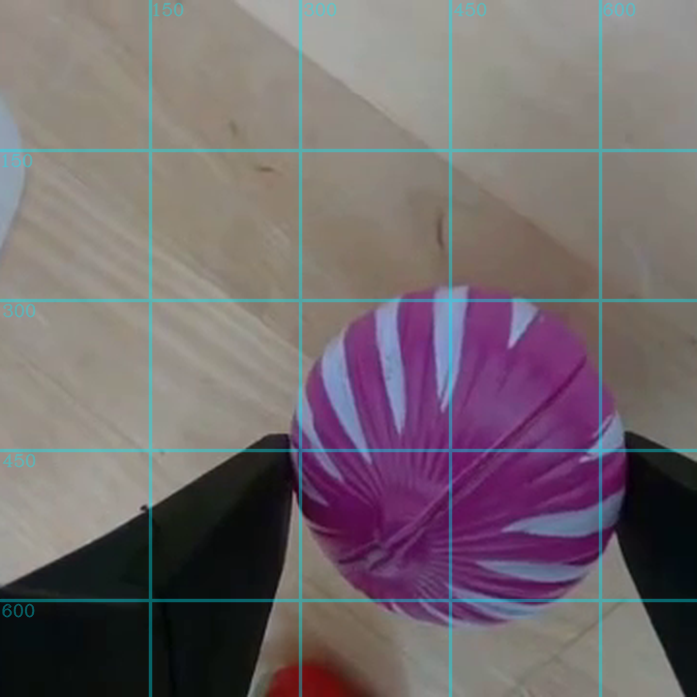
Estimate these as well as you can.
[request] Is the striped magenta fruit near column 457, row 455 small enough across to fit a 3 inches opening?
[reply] Yes
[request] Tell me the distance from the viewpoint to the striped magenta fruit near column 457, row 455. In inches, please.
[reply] 3.4
